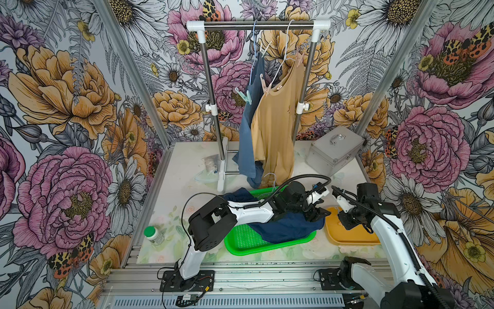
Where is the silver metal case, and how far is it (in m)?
(328, 155), 0.971 m
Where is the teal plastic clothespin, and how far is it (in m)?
(247, 98), 0.632 m
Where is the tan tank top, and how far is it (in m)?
(275, 109), 0.696 m
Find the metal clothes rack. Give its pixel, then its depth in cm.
(317, 26), 59.9 cm
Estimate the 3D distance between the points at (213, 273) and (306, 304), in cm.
55.4
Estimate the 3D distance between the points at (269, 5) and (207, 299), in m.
1.128
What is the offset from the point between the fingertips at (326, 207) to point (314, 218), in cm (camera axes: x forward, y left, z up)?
-5.7, 6.8, -2.7
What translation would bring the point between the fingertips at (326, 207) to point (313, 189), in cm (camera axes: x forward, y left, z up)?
-9.2, 8.1, 8.7
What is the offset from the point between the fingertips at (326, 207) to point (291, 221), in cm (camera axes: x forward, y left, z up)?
2.7, 13.8, -6.5
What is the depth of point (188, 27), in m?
0.588
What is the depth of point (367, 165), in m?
1.138
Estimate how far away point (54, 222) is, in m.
0.560
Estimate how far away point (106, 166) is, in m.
0.761
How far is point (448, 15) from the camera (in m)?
0.671
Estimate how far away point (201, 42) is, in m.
0.624
